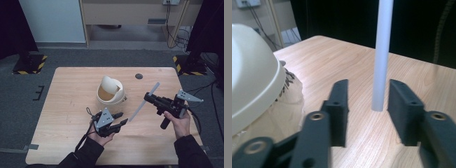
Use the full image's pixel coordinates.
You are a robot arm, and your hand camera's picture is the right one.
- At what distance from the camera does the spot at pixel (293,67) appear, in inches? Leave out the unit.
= 17.0
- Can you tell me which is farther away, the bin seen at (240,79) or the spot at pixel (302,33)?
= spot at pixel (302,33)
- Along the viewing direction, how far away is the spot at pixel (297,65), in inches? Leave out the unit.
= 17.4
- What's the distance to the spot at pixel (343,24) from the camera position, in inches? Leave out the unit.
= 36.1
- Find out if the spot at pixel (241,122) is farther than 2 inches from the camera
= yes
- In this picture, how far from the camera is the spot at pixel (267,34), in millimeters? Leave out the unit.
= 1656
